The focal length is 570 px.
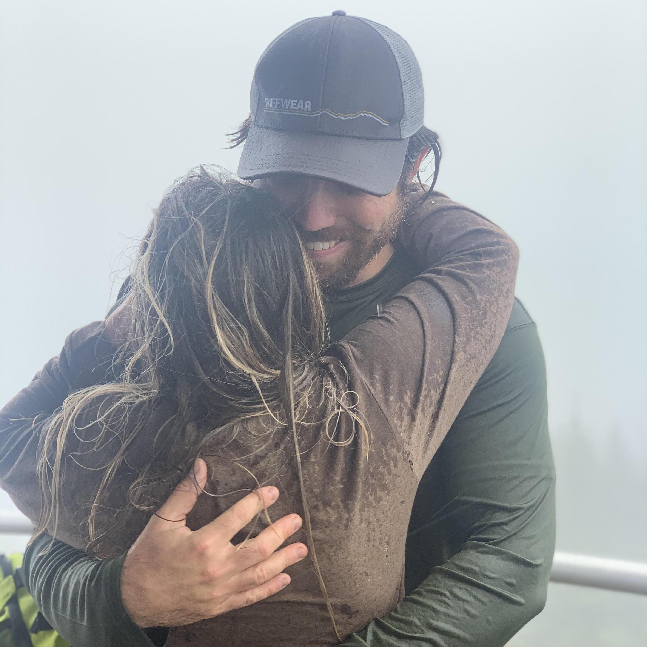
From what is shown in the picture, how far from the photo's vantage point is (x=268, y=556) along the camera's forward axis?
2.14 feet

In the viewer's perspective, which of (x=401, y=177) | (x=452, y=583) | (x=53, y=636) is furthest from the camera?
(x=53, y=636)

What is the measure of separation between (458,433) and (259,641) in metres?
0.38

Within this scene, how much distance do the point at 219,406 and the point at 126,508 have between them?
7.2 inches

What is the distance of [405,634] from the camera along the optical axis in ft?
2.31

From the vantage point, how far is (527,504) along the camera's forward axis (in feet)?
2.67

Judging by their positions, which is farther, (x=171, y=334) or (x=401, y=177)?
(x=401, y=177)

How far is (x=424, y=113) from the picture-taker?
0.93m

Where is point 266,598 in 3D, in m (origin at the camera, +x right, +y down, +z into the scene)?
(-0.07, 0.33, 0.67)

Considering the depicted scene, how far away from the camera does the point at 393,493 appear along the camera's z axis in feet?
2.17

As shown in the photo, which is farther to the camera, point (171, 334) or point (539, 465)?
point (539, 465)

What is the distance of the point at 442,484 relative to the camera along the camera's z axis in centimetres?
85

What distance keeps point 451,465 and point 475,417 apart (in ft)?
0.26

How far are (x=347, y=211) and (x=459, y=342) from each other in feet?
0.89

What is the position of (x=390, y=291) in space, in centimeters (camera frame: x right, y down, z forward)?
(11, -5, 90)

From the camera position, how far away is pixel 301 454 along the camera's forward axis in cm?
63

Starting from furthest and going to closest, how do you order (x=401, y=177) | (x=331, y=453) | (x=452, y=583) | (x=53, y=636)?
(x=53, y=636) → (x=401, y=177) → (x=452, y=583) → (x=331, y=453)

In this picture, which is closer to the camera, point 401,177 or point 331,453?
point 331,453

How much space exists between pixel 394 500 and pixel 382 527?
3cm

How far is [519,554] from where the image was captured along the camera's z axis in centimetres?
79

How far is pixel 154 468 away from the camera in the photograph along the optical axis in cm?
66

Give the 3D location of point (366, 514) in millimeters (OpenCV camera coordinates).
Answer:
(49, 218, 647)

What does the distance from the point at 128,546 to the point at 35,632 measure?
0.58 m
